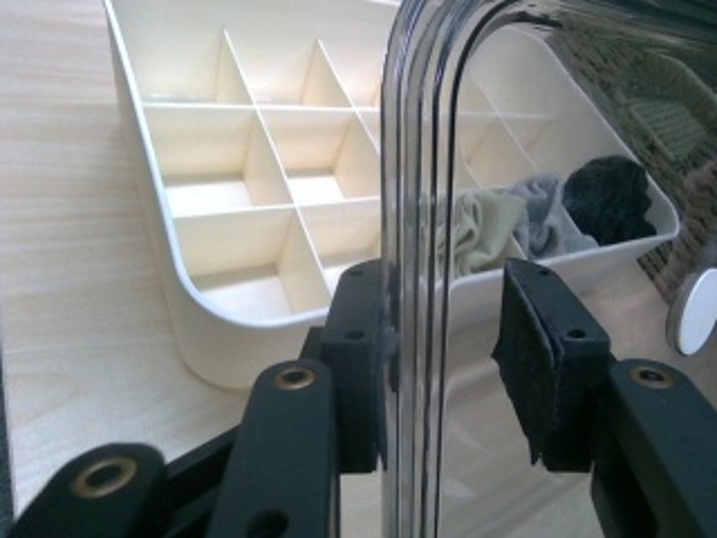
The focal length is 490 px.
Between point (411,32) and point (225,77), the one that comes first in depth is point (411,32).
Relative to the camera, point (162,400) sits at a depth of 0.206 metres.
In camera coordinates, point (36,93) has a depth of 0.270 metres.
